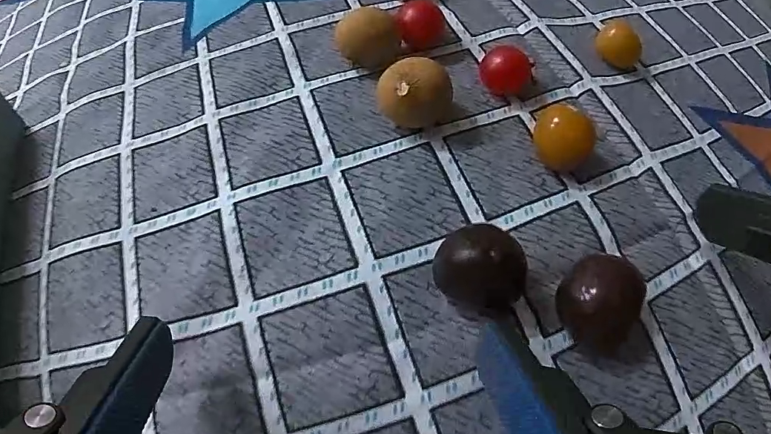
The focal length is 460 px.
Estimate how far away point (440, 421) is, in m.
0.111
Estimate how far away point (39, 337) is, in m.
0.138
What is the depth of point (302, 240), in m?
0.148
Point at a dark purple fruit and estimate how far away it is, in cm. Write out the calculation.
Location: (481, 266)
Edge pixels: (467, 308), (495, 226)
Size in the image = sqrt((495 - 467)^2 + (308 - 226)^2) = 87 px
Real size ≈ 2.4 cm
Distance = focal length * real size / size in the image = 460 * 2.4 / 87 = 12.7 cm
